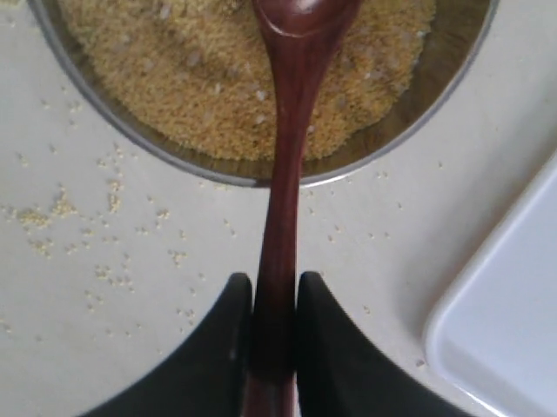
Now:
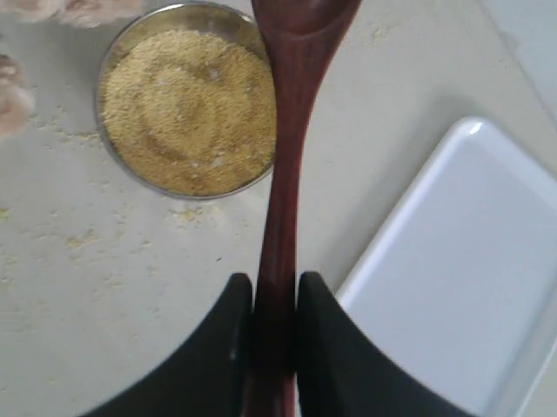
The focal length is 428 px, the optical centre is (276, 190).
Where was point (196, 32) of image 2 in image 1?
out of view
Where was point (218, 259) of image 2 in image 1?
hidden
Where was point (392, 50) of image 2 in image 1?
out of view
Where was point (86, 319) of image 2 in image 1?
[71, 336]
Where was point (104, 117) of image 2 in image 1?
out of view
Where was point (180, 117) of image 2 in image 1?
out of view
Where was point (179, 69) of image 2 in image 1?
out of view
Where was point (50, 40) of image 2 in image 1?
out of view
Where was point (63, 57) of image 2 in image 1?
out of view
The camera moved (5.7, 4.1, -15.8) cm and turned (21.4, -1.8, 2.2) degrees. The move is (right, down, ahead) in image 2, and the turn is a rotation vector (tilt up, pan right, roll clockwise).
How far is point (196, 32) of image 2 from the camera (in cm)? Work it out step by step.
Same point in image 1: out of view, so can't triangulate
Depth by eye ≈ 32.2 cm
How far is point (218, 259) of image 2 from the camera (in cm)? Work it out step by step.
Same point in image 1: hidden, so can't triangulate
Depth by eye ≈ 34.3 cm
